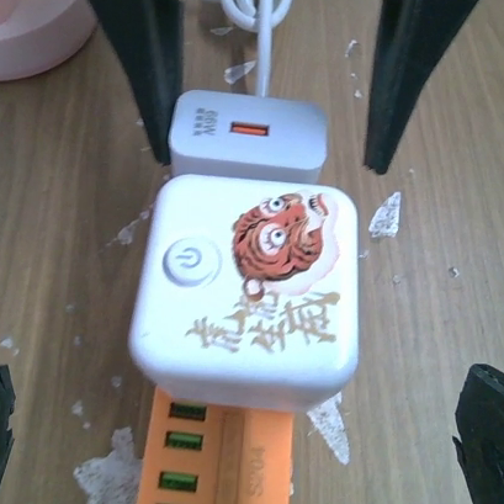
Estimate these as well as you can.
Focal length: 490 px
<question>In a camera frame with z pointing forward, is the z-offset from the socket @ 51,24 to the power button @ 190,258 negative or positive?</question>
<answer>Negative</answer>
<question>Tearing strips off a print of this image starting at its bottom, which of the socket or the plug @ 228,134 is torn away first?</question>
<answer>The plug</answer>
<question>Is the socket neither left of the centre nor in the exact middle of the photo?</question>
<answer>No</answer>
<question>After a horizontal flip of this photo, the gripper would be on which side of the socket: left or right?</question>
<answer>Left</answer>
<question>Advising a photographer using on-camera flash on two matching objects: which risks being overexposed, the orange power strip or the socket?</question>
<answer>The orange power strip</answer>
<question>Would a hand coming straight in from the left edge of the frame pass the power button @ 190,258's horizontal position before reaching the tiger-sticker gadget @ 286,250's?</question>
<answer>Yes</answer>
